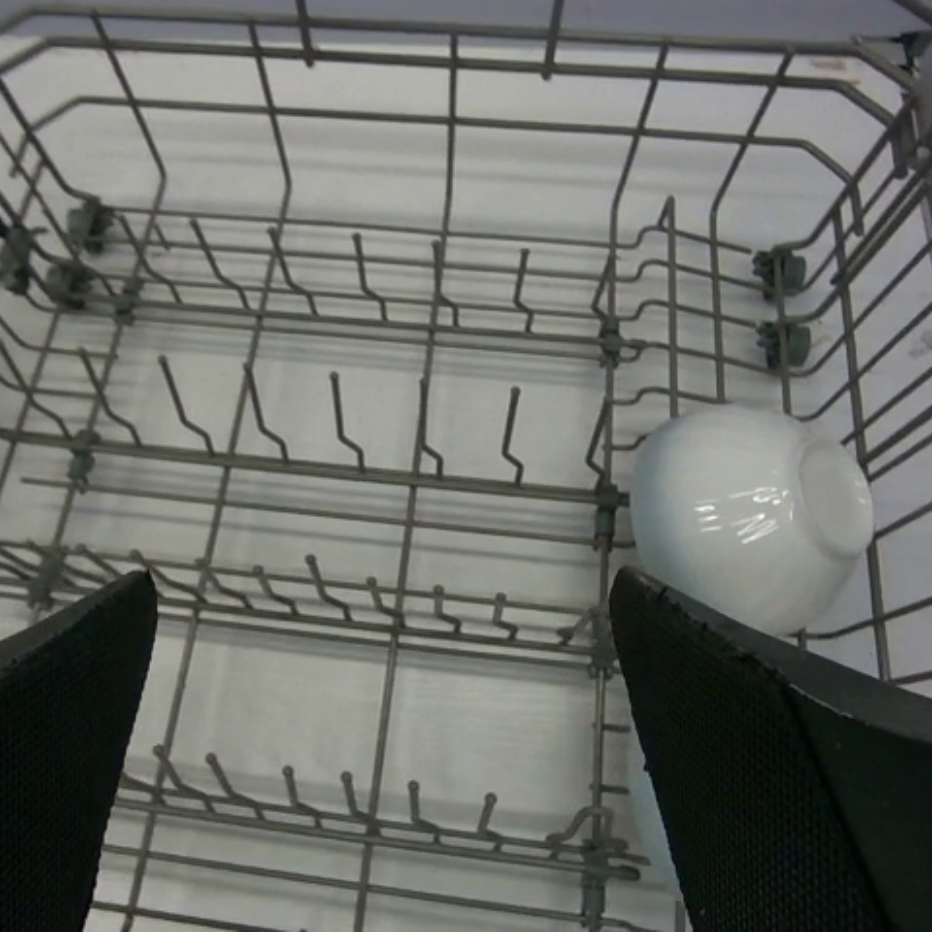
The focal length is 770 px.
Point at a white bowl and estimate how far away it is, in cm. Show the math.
Location: (752, 509)
Edge pixels: (640, 454), (853, 566)
Size in the image = √((853 − 640)² + (566 − 454)²) = 241 px
True size ≈ 10.3 cm
Depth = focal length × true size / size in the image = 770 × 10.3 / 241 = 32.9 cm
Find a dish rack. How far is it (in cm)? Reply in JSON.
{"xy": [346, 305], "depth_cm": 50.2}
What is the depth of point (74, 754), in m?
0.11
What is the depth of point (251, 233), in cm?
52.6
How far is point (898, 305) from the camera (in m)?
0.47
